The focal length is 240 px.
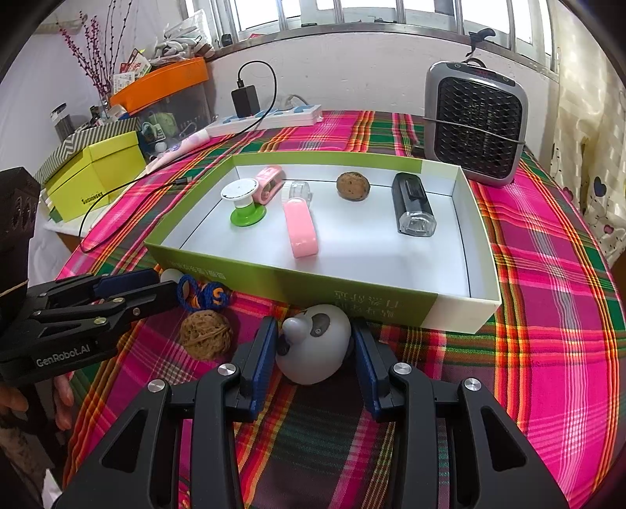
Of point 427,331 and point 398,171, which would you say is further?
point 398,171

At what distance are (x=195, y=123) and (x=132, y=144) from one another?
0.208 meters

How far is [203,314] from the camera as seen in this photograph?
122 mm

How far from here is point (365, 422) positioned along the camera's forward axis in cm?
9.8

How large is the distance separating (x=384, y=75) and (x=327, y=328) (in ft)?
1.855

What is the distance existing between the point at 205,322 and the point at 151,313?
0.139 ft

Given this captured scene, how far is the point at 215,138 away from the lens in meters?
0.438

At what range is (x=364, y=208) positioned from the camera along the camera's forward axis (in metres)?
0.200

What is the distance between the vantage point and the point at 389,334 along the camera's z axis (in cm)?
12.5

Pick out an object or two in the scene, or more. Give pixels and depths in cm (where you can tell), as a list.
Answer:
- pink clip [300,227]: 16.1 cm
- walnut [205,334]: 11.5 cm
- green box [297,284]: 12.6 cm
- grey fan heater [475,121]: 16.6 cm
- yellow-green box [94,172]
- grey panda toy [315,348]: 10.4 cm

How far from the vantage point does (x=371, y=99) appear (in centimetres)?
46.0

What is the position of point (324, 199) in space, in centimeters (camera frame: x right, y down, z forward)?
(1.3, -5.8, 21.6)

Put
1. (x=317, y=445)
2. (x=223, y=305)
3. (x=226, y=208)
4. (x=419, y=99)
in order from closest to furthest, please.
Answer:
(x=317, y=445) < (x=223, y=305) < (x=226, y=208) < (x=419, y=99)

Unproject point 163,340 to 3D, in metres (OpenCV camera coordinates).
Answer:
(-0.105, 0.055, 0.141)

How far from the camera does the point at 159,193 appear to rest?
0.298m

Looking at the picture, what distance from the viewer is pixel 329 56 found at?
404 millimetres

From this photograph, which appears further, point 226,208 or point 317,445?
point 226,208

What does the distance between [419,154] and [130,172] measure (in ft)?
1.768
